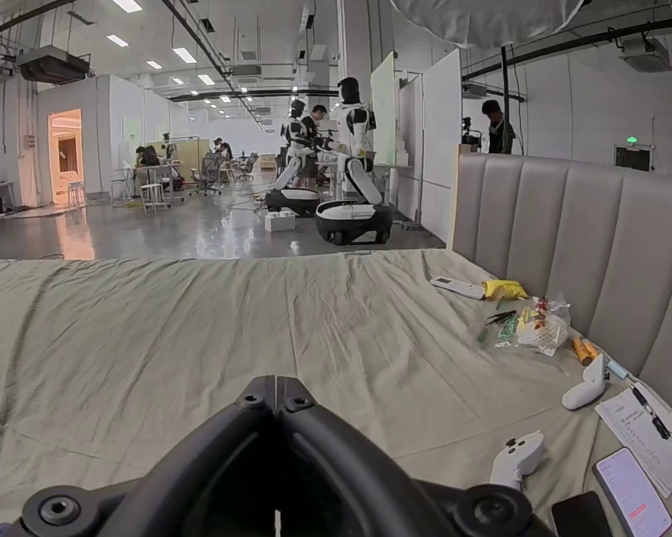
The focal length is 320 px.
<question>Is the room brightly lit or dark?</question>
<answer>The room is brightly lit, with rows of ceiling lights switched on.</answer>
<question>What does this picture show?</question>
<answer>A black gripper reaches over a bed-like surface covered with a wrinkled greenish-grey sheet, with assorted items along its right side and white-and-black robots and people in a large workspace behind.</answer>
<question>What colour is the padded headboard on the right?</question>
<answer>The padded headboard is grey.</answer>
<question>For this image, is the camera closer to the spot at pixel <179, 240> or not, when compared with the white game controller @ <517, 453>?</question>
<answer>No</answer>
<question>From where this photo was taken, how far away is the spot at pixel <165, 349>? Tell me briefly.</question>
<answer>Estimated at 0.49 metres.</answer>
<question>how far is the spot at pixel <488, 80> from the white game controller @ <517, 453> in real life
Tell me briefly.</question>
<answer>approx 9.79 metres</answer>
